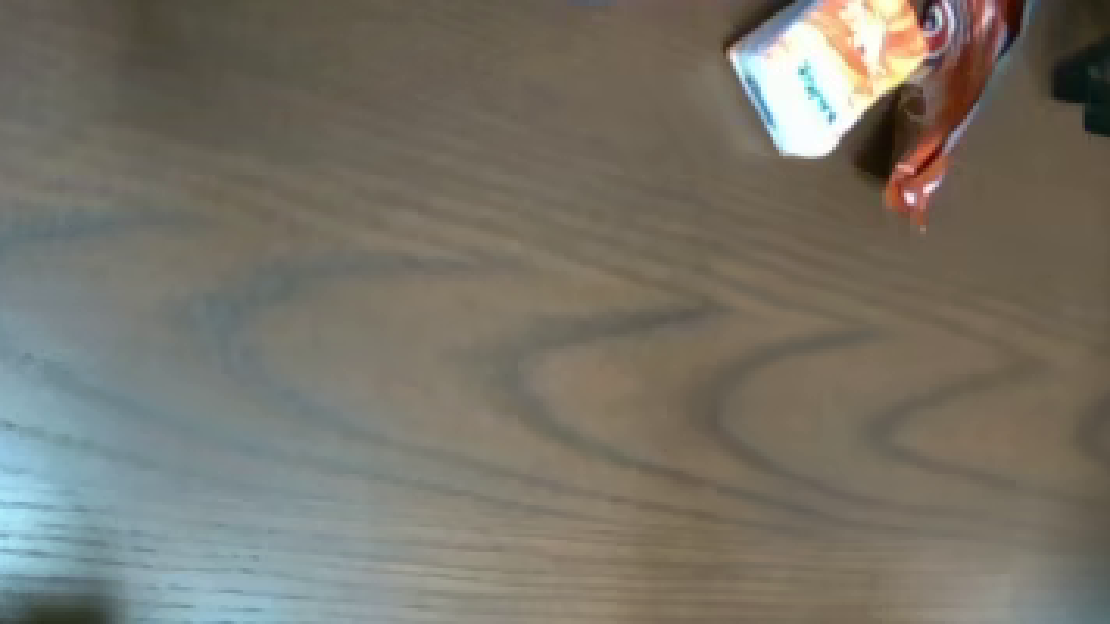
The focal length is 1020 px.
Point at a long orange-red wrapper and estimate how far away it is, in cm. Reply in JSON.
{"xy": [977, 10], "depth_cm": 44.1}
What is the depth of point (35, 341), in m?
0.330
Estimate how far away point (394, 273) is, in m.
0.376
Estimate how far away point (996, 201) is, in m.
0.496
